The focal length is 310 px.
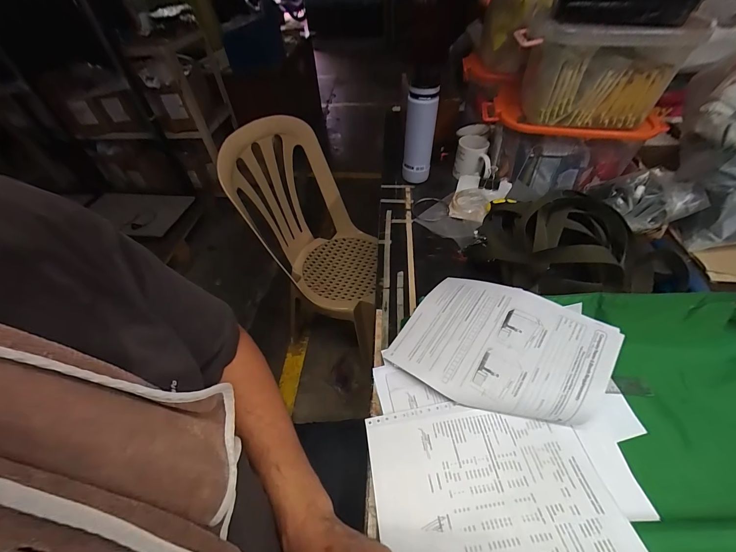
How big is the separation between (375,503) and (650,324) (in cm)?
49.8

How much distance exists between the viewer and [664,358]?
1.629 feet

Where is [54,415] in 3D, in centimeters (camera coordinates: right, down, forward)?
(-14.8, 6.6, 14.7)

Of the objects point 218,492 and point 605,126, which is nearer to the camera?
point 218,492

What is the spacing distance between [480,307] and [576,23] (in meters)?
0.539

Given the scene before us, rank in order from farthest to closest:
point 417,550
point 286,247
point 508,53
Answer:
1. point 286,247
2. point 508,53
3. point 417,550

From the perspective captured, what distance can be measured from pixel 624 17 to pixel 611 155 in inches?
10.79

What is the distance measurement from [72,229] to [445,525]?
461 mm

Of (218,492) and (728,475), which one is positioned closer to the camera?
(218,492)

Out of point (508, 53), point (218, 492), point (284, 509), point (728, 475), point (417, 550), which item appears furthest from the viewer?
point (508, 53)

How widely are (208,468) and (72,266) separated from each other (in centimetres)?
15.3

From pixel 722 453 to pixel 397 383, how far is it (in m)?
0.440

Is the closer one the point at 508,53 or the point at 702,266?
the point at 702,266

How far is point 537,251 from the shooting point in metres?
0.510

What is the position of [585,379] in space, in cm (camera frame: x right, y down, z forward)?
(29.0, 13.9, 41.6)

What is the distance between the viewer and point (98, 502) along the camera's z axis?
14.5 centimetres

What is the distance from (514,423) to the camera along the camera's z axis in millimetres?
443

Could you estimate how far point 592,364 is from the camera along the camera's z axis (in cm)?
42.8

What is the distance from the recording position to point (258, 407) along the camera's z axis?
0.350 m

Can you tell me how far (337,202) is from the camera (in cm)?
123.5

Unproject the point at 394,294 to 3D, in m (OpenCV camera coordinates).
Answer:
(0.052, 0.037, 0.626)

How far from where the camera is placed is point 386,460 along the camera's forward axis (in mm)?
424

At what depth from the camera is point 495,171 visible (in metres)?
0.812
